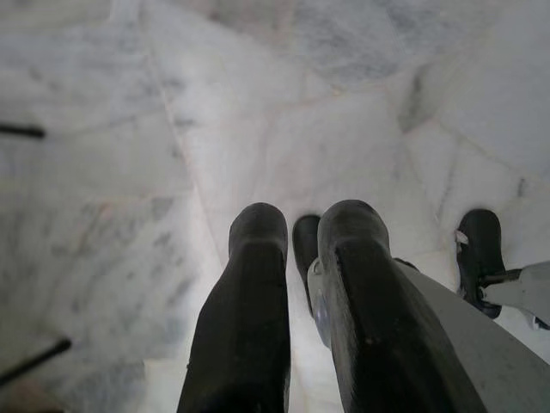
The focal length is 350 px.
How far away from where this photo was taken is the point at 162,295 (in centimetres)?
62.5

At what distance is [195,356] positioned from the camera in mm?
67

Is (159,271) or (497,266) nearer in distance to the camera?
(497,266)

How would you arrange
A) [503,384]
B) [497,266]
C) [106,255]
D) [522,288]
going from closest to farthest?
[503,384]
[522,288]
[497,266]
[106,255]

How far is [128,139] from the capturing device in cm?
60.3

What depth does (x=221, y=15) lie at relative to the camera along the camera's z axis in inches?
22.86

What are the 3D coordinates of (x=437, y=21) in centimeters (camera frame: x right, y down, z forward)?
(26.3, -30.3, 56.8)

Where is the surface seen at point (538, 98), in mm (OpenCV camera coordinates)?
(431, -178, 572)

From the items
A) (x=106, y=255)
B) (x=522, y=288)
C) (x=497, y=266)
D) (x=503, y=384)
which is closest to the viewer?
(x=503, y=384)

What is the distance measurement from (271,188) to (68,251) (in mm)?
384

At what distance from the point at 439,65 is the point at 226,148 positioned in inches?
15.08

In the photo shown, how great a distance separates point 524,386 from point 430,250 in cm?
54.1

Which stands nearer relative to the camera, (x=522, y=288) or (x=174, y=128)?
(x=522, y=288)

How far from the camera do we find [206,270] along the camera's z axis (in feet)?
2.03

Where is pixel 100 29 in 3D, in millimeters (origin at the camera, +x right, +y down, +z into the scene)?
(-302, -299, 585)

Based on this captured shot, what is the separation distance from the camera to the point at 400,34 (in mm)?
573

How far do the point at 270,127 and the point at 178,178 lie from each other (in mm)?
183

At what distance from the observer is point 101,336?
63.4 centimetres

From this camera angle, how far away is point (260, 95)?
592mm

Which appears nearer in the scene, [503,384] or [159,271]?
[503,384]

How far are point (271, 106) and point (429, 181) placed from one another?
0.30 meters

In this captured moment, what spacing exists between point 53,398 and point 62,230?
1.063 feet

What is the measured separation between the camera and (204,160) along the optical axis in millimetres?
604
